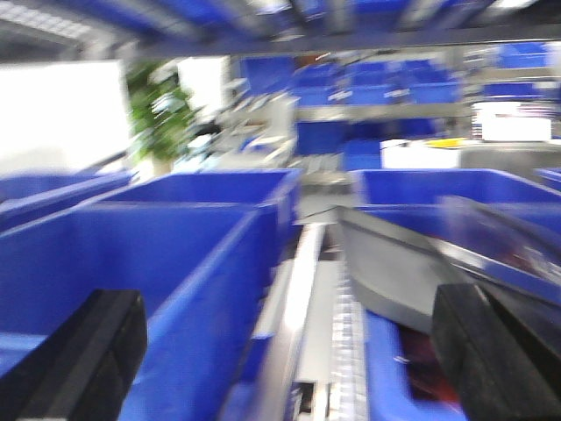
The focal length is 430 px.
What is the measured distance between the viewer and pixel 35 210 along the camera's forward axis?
2.840ft

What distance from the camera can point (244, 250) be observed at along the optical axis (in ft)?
2.04

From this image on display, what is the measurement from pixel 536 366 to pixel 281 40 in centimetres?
91.5

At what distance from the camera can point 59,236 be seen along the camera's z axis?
702mm

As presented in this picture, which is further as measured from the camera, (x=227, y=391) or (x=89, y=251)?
(x=89, y=251)

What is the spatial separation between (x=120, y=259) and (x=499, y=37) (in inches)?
33.32

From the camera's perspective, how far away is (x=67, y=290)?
717 mm

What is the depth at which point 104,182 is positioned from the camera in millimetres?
1056

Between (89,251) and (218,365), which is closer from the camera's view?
(218,365)

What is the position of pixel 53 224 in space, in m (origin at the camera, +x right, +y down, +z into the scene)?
(-0.359, 0.047, 0.692)

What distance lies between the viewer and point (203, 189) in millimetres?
1102

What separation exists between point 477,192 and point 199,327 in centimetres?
81.7

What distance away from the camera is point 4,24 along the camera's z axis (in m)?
0.75

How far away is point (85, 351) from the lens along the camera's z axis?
9.6 cm

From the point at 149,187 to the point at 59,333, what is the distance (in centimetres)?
93.1

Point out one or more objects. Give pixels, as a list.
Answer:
- pale roller track (337,351)

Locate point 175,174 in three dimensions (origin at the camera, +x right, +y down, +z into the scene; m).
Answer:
(-0.259, -0.051, 1.083)

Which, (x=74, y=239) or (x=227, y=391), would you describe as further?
(x=74, y=239)
